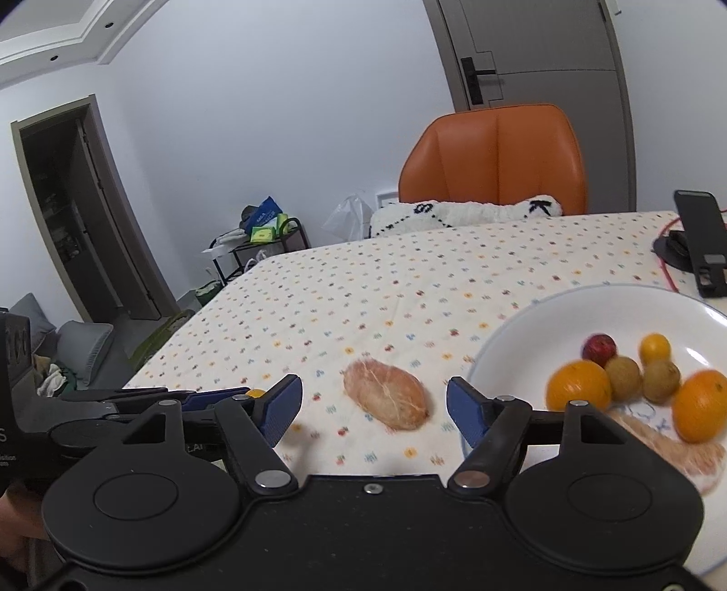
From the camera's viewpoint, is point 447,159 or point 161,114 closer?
point 447,159

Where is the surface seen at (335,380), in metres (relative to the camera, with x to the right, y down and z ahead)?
(-0.032, 0.064, 0.265)

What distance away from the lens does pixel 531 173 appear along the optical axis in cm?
63.5

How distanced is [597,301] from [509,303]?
93 mm

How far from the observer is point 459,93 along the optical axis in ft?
4.347

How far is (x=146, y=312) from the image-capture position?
2.574 meters

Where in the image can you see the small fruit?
[256, 392]

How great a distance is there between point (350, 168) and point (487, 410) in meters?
1.773

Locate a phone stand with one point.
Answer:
[700, 241]

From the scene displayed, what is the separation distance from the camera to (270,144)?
5.687ft

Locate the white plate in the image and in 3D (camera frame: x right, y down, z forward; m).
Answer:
(536, 328), at (0.107, 0.018, 0.205)

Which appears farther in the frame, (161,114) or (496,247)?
(161,114)

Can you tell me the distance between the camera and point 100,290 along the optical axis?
2.769 m

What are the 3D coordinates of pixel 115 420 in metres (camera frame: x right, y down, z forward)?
(-0.132, 0.061, 0.127)

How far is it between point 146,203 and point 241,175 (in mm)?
1040

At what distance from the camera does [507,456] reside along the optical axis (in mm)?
64

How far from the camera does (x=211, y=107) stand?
167.1cm

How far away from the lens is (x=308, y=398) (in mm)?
256

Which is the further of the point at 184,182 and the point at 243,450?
the point at 184,182

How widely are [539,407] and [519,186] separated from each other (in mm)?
626
